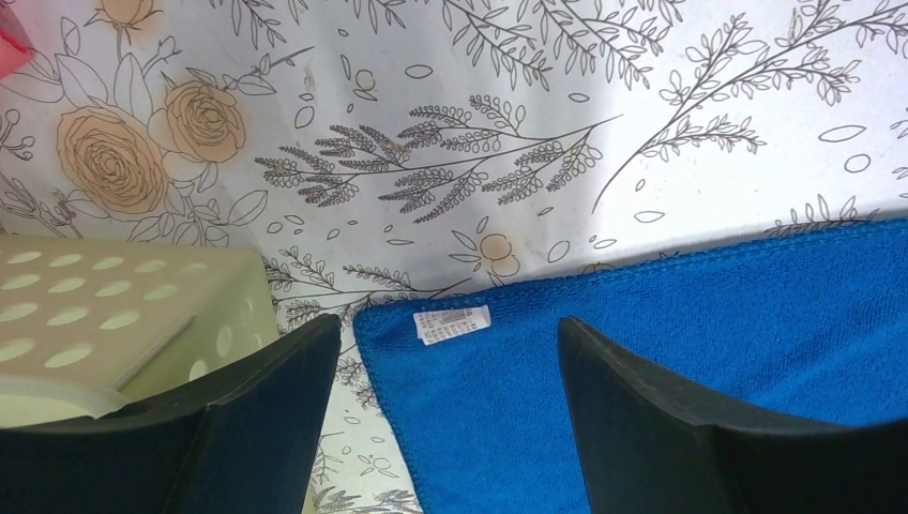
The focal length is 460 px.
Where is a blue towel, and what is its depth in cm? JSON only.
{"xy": [770, 316], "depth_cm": 15.9}
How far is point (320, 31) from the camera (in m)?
0.132
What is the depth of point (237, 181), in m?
0.157
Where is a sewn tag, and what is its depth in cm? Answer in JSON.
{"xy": [442, 326], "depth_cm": 17.5}
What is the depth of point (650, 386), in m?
0.086
